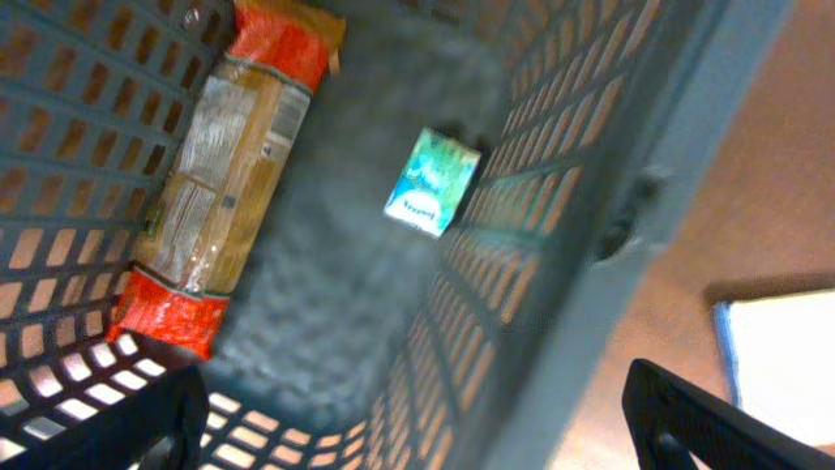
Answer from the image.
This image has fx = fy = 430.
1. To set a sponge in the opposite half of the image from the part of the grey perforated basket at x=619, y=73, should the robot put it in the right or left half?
left
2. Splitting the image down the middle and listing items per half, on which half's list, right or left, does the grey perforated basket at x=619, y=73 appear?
right
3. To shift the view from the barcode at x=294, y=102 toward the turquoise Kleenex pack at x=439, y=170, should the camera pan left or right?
right
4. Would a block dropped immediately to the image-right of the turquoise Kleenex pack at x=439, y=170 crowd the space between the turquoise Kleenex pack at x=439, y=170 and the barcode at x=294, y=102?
no
